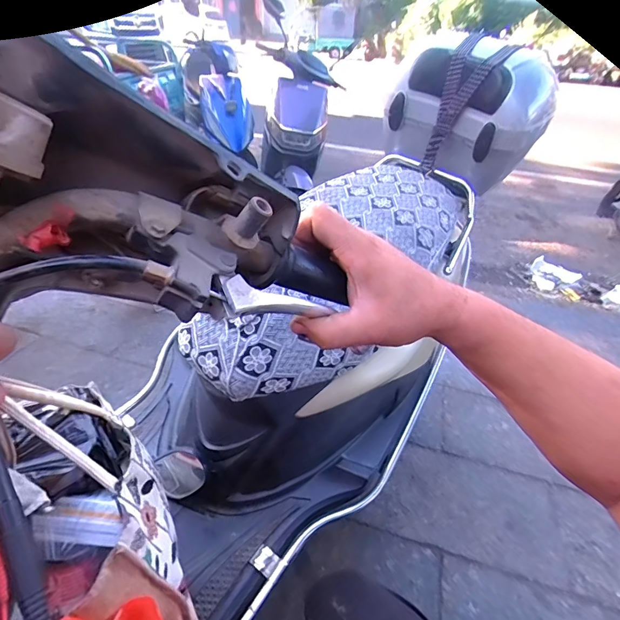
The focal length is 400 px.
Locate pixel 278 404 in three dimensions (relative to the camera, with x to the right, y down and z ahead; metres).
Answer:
(-0.054, 0.162, 0.677)

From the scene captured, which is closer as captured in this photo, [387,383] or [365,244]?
[365,244]

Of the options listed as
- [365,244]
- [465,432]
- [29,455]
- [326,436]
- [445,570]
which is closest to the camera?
[365,244]

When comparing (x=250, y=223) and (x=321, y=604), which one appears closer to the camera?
(x=250, y=223)

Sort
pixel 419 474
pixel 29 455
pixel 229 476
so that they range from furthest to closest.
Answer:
pixel 419 474 → pixel 229 476 → pixel 29 455

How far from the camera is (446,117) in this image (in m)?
0.919

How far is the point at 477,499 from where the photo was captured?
1.138 m

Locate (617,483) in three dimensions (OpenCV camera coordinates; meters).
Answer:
(0.252, 0.142, 0.325)

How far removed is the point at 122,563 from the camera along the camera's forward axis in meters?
0.384

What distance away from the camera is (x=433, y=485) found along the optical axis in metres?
1.155

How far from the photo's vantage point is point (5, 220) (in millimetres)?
211

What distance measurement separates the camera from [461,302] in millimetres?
316

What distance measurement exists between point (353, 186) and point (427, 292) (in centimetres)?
62.1

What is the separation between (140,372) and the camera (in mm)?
1413

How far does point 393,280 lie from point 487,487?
3.694 feet

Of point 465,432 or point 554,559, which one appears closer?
point 554,559

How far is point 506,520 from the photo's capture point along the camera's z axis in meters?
1.091

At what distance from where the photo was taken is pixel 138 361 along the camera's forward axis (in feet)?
4.817

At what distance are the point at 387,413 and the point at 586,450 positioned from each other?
0.519 m

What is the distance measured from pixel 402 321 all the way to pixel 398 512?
960 mm

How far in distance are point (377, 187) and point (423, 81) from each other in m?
0.270

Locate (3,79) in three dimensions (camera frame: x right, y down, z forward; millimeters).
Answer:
(-126, -95, 164)

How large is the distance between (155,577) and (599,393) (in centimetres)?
46.6
